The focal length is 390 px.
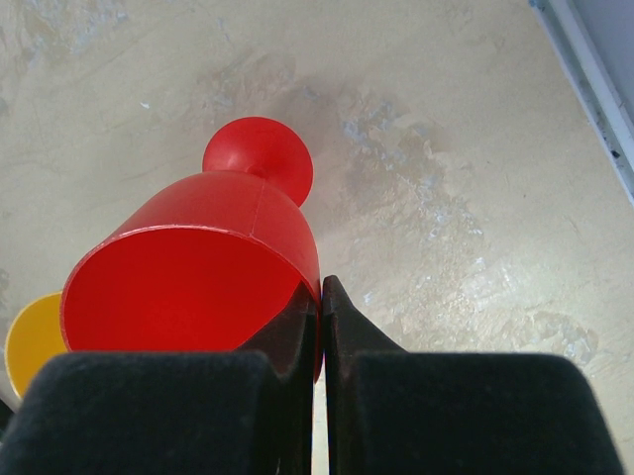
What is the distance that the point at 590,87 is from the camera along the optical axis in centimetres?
28.5

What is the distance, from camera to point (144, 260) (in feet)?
0.49

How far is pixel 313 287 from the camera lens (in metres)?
0.12

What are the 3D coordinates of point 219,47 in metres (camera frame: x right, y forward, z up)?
(-0.082, 0.304, 0.154)

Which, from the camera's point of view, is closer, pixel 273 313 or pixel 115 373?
pixel 115 373

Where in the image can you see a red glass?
(198, 258)

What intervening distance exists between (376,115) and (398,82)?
29mm

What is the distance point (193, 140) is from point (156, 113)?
3.8 centimetres

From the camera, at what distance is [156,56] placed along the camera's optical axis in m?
0.31

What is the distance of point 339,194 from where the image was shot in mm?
320

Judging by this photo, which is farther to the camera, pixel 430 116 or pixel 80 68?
pixel 80 68

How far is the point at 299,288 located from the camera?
129mm

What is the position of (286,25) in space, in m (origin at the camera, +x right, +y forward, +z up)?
(-0.028, 0.295, 0.167)

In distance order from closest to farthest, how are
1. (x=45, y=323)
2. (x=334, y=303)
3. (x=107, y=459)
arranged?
(x=107, y=459) < (x=334, y=303) < (x=45, y=323)

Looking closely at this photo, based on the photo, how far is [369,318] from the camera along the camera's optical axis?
34.1 cm

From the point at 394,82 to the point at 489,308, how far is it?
0.20m

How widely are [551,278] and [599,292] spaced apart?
0.04 m

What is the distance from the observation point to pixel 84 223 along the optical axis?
1.148 feet
